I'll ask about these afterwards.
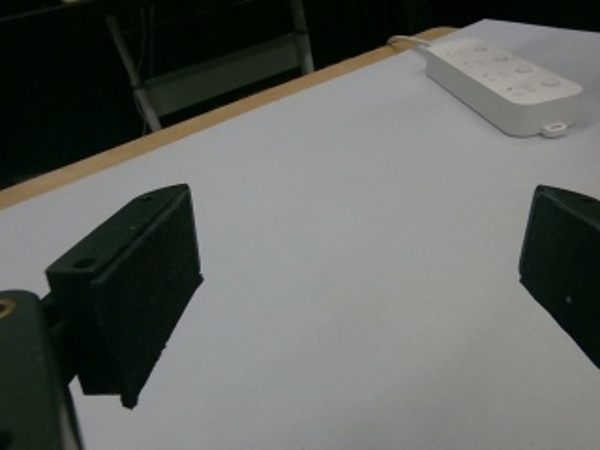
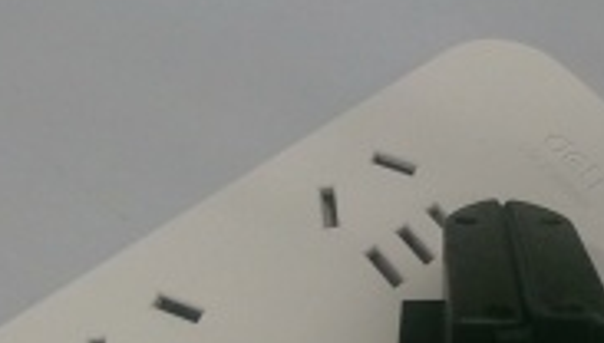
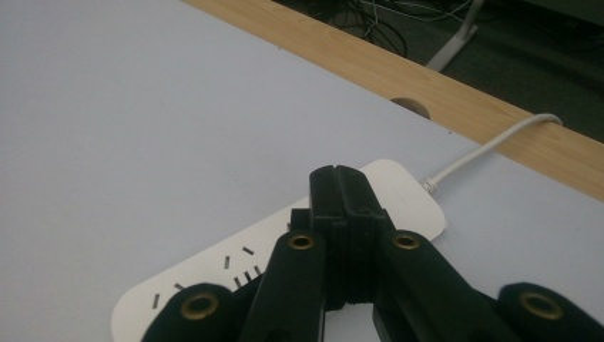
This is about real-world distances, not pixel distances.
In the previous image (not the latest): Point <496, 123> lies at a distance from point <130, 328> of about 2.7 inches.
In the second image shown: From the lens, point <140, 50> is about 7.2 inches away.
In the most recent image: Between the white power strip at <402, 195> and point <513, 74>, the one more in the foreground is the white power strip at <402, 195>.
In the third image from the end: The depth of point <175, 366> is 9.0 inches.
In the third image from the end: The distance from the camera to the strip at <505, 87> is 14.2 inches.
